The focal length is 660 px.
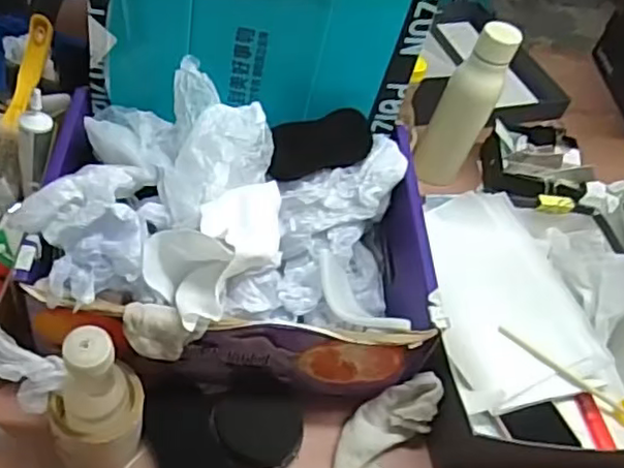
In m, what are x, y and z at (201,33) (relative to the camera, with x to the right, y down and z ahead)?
(-0.118, -0.215, 0.702)

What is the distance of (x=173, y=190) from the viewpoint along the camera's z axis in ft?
2.165

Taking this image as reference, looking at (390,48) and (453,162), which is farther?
(453,162)

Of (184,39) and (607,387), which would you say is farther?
(607,387)

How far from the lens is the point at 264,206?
663 millimetres

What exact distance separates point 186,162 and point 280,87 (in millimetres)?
148

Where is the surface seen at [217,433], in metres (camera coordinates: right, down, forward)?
(-0.094, 0.198, 0.652)

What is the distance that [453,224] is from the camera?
0.823 metres

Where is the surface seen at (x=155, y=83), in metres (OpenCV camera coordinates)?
(-0.179, -0.173, 0.742)

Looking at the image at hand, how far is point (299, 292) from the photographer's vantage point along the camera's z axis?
2.240ft

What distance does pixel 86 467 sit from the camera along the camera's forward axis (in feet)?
1.999

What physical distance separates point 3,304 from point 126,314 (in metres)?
0.127

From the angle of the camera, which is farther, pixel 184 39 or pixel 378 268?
pixel 378 268

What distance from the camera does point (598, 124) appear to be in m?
1.192

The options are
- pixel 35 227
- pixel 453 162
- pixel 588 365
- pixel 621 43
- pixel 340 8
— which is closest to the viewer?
pixel 35 227

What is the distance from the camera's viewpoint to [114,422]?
1.856 ft

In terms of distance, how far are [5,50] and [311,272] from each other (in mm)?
487

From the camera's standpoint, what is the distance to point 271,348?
2.120ft

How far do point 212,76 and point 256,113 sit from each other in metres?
0.076

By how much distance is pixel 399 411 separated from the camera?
0.694m

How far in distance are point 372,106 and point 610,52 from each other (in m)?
0.659

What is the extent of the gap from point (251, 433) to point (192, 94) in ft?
1.167

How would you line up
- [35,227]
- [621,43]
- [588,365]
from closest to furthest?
1. [35,227]
2. [588,365]
3. [621,43]
